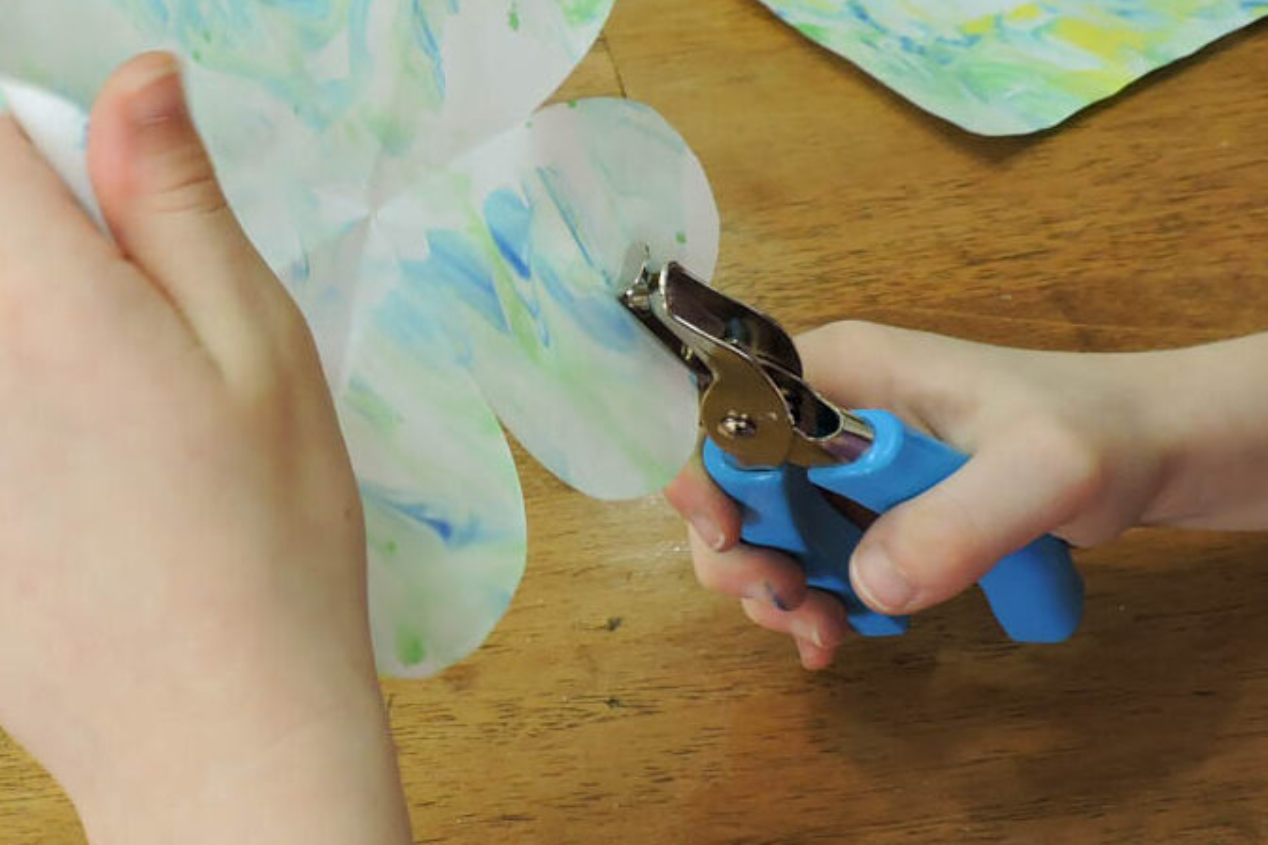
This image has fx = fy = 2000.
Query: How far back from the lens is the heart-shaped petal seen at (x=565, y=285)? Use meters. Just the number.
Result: 0.442
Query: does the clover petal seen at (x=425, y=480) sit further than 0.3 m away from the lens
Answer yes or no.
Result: yes
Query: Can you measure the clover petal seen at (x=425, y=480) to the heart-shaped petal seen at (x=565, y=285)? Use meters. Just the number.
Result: 0.054
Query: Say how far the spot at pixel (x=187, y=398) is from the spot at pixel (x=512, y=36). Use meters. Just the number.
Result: 0.114
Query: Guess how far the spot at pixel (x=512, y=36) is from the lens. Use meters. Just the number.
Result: 0.435
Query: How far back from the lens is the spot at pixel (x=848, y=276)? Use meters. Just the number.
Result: 0.599
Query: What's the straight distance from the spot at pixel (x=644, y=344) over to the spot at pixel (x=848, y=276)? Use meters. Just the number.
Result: 0.162
